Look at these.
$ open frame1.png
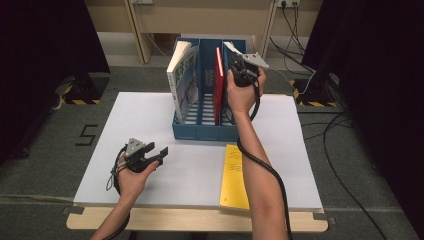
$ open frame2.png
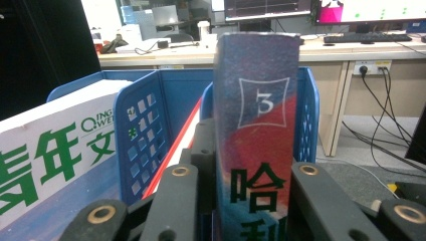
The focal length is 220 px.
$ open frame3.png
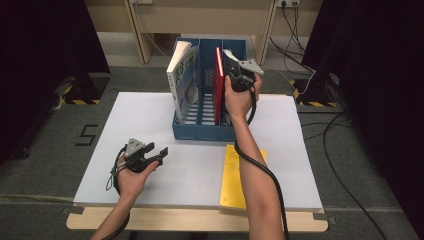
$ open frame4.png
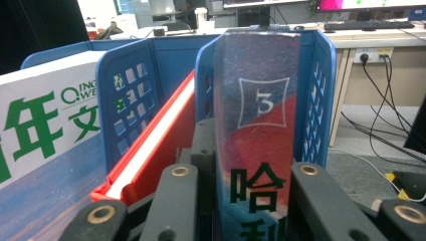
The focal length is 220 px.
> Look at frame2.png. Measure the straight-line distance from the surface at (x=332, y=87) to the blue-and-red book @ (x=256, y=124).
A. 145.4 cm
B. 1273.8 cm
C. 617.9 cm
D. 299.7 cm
A.
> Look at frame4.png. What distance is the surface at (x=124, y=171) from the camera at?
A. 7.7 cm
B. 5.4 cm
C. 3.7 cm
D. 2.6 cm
A.
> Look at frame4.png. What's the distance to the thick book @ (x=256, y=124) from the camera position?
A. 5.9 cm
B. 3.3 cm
A.
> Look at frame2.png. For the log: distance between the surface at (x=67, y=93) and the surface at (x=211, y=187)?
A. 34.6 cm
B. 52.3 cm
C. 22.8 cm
C.
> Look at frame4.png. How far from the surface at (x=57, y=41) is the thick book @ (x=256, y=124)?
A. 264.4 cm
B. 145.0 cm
B.
